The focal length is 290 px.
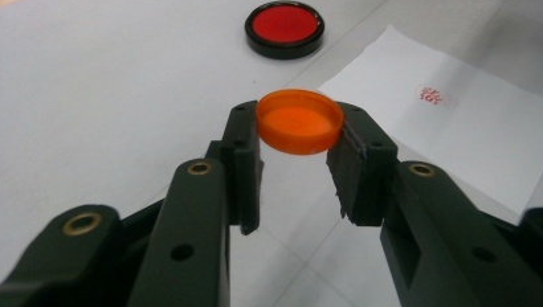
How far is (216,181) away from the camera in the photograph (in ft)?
0.24

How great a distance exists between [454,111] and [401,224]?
165 millimetres

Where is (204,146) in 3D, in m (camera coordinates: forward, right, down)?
(0.193, -0.045, -0.005)

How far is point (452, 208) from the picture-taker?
0.06 meters

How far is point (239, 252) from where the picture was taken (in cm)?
15.4

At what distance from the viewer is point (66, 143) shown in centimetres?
19.7

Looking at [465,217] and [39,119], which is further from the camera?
[39,119]

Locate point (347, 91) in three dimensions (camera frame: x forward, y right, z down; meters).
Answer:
(0.217, 0.058, -0.047)

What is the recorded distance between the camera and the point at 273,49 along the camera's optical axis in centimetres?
23.1

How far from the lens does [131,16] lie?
0.28 meters

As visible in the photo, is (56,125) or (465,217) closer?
(465,217)

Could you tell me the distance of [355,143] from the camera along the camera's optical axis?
8.8 centimetres

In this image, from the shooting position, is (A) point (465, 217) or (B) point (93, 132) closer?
(A) point (465, 217)

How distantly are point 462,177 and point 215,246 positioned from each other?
0.574 feet

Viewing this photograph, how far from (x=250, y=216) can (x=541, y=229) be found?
0.226ft

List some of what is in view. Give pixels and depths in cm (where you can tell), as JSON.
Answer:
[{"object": "orange cap", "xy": [299, 119]}, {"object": "white paper sheet", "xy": [458, 136], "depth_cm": 19.1}]

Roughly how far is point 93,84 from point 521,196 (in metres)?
0.31

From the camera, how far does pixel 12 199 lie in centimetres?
17.4
